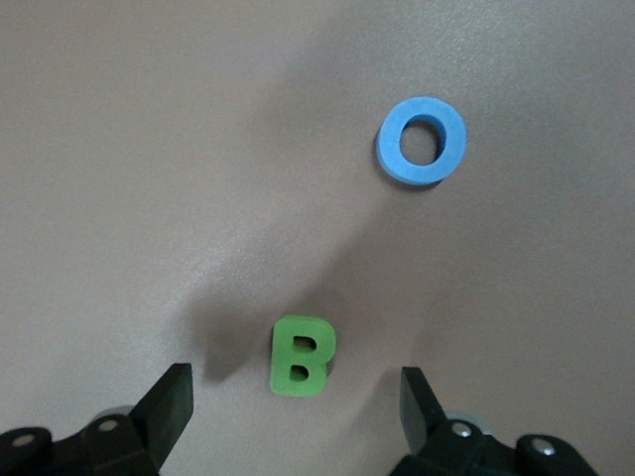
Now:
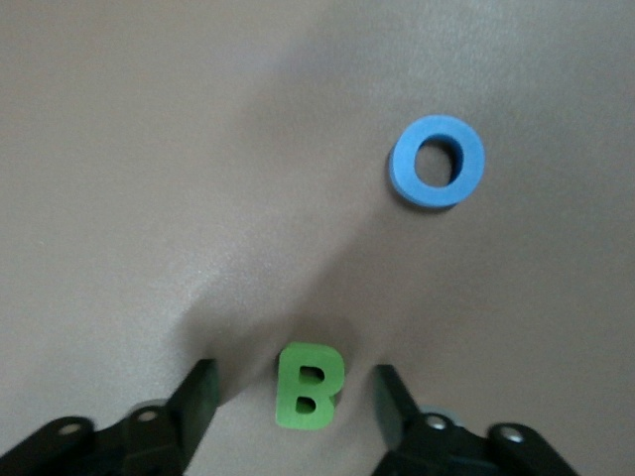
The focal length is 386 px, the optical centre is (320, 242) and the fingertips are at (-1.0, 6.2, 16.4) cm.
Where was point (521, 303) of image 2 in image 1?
[503, 277]
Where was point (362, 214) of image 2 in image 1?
[352, 193]
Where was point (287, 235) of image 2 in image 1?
[287, 219]
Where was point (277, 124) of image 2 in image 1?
[281, 116]
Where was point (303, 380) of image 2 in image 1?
[296, 349]
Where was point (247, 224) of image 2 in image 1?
[251, 212]
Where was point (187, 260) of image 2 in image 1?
[194, 250]
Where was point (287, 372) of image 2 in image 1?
[281, 342]
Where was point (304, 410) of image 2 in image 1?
[297, 378]
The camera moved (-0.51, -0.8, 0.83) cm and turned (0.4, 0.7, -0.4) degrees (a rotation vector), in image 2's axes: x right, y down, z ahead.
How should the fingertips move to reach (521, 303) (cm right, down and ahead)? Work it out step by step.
In image 1: (503, 277)
Lens distortion: small
Without the rotation = (503, 277) rotated by (-0.4, -0.7, 0.4) degrees = (497, 281)
Shift in x = 497 − 521 = -24 px
Pixels from centre = 497 − 320 = 177 px
Depth = (focal length × move right − pixels from centre × move ahead) / shift = (386 × (-0.51) − 177 × 0.83) / (-24) = (-196.86 − 146.91) / (-24) = -343.77 / (-24) = 14.3 cm
Right of the camera = (x − centre x) × depth / focal length = (521 − 320) × 14.3 / 386 = 7.4 cm
Down from the camera = (y − centre y) × depth / focal length = (303 − 242) × 14.3 / 386 = 2.3 cm
Offset = (right, down, depth) − fingertips = (7.4, 2.3, 14.3) − (-1.0, 6.2, 16.4) = (8.4, -3.9, -2.1) cm
Between the fingers? no
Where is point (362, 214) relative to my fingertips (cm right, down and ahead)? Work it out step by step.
In image 1: (352, 193)
Lens distortion: small
Without the rotation = (352, 193) rotated by (-0.4, -0.7, 0.4) degrees = (348, 196)
Shift in y = 196 − 214 = -18 px
Pixels from centre = 196 − 242 = -46 px
Depth = (focal length × move down − pixels from centre × move ahead) / shift = (386 × (-0.8) − (-46) × 0.83) / (-18) = (-308.8 − (-38.18)) / (-18) = -270.62 / (-18) = 15.0 cm
Right of the camera = (x − centre x) × depth / focal length = (362 − 320) × 15.0 / 386 = 1.6 cm
Down from the camera = (y − centre y) × depth / focal length = (214 − 242) × 15.0 / 386 = -1.1 cm
Offset = (right, down, depth) − fingertips = (1.6, -1.1, 15.0) − (-1.0, 6.2, 16.4) = (2.6, -7.3, -1.4) cm
Between the fingers? no
